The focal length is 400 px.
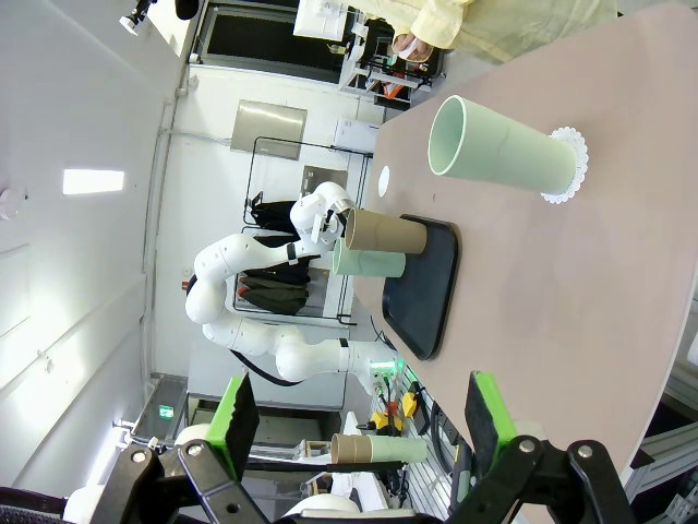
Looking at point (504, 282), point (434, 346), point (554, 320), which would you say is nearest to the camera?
point (554, 320)

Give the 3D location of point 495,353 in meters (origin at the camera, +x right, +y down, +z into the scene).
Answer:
(0.203, 0.109, 0.524)

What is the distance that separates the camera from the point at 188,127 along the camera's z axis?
4.104 m

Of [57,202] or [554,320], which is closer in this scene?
[554,320]

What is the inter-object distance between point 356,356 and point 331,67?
13.545 feet

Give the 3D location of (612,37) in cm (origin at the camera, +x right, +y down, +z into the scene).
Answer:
(29.5, -26.9, 31.8)

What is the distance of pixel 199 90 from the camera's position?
4.033 m

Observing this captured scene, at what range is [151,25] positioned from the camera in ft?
8.862

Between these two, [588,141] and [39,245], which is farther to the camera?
[39,245]

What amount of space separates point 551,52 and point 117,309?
3912 millimetres

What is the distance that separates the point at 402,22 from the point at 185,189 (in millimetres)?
4078

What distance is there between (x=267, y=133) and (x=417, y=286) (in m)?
3.959

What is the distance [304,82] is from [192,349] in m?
3.447

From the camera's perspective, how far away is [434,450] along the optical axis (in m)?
0.928

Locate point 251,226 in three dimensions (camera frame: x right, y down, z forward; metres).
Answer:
(-1.156, -0.564, 4.447)

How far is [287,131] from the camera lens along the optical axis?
4.283 m

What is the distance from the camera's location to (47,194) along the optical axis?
6.128 ft

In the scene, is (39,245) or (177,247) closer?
(39,245)

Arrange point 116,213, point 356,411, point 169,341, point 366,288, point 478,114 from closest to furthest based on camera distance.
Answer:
point 478,114
point 366,288
point 116,213
point 356,411
point 169,341

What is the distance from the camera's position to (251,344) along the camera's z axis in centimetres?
115.6

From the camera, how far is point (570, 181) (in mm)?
402

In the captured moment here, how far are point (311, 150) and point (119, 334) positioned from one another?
114.10 inches

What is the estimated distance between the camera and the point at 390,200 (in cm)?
108.9
